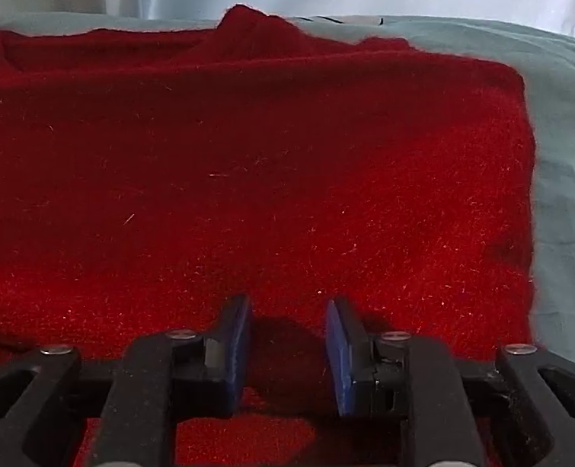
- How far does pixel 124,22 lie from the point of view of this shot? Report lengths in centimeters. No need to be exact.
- approximately 35 cm
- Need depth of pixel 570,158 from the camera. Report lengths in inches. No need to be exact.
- approximately 10 in
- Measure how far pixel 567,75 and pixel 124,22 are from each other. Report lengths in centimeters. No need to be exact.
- approximately 28 cm
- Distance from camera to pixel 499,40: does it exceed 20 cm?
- yes
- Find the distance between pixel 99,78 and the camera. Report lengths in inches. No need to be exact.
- approximately 8 in
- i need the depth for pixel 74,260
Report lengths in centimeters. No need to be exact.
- approximately 16 cm
